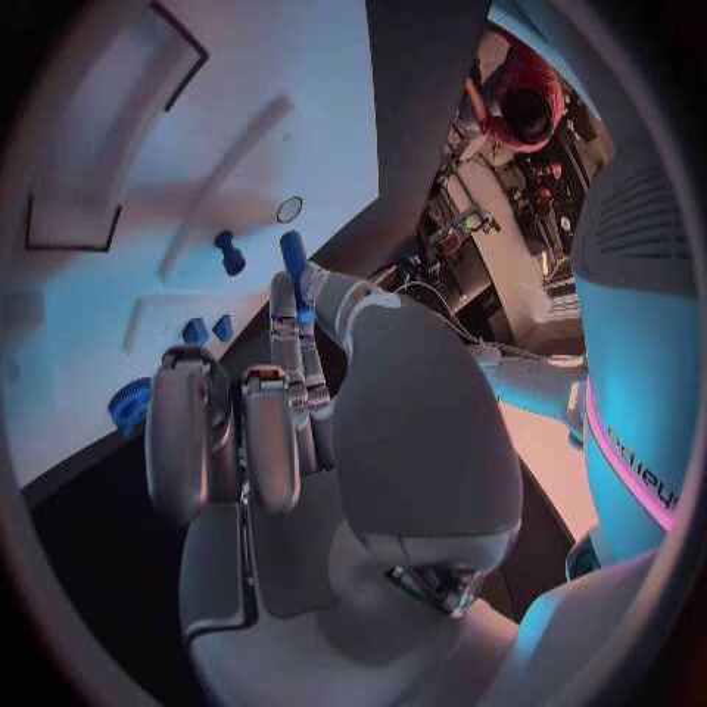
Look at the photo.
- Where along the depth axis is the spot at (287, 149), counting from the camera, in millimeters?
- approximately 88mm
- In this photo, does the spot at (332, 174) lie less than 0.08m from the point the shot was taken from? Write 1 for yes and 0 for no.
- 0
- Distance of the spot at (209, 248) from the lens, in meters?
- approximately 0.103m
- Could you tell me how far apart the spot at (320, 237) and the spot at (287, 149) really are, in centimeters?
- approximately 12.0cm
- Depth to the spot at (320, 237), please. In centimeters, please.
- approximately 20.7cm
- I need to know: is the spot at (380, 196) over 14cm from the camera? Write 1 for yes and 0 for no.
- 1
